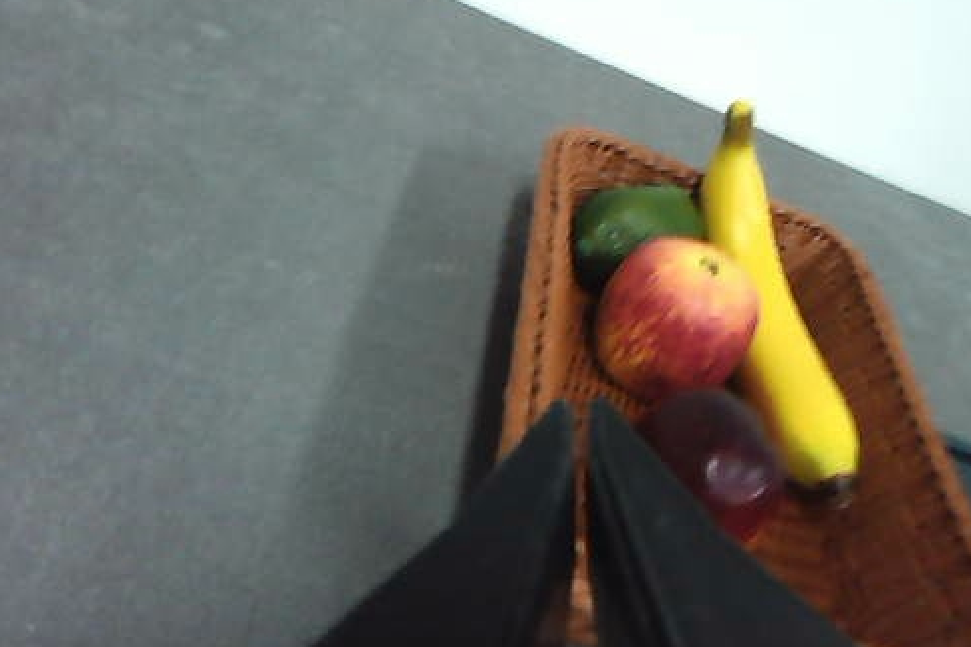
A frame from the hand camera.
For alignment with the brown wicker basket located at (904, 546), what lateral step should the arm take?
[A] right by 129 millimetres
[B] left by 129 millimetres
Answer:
[A]
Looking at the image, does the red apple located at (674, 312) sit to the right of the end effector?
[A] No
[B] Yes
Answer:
[B]
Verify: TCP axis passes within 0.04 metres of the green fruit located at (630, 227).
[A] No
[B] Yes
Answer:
[A]
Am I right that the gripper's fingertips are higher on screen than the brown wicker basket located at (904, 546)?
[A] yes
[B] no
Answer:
[A]
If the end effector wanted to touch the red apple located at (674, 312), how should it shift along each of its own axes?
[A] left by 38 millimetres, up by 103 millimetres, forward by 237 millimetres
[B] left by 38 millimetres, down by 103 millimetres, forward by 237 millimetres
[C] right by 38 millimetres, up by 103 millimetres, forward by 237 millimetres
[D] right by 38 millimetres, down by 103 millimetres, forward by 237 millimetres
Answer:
[D]
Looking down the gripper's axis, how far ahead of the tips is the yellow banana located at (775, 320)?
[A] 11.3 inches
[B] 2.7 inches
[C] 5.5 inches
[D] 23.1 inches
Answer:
[A]
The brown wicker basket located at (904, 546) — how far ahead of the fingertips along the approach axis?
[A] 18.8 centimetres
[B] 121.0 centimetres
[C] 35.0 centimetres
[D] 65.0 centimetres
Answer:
[A]
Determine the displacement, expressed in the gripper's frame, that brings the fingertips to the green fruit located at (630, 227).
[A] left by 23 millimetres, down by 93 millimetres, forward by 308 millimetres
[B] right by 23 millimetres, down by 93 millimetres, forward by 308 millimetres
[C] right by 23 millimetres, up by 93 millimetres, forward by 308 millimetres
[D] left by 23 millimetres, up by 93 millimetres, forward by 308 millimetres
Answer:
[B]
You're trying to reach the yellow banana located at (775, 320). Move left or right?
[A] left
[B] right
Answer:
[B]
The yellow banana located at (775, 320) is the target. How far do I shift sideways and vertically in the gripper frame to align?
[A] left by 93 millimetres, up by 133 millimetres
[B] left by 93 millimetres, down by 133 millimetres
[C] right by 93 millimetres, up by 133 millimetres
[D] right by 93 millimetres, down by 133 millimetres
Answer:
[D]
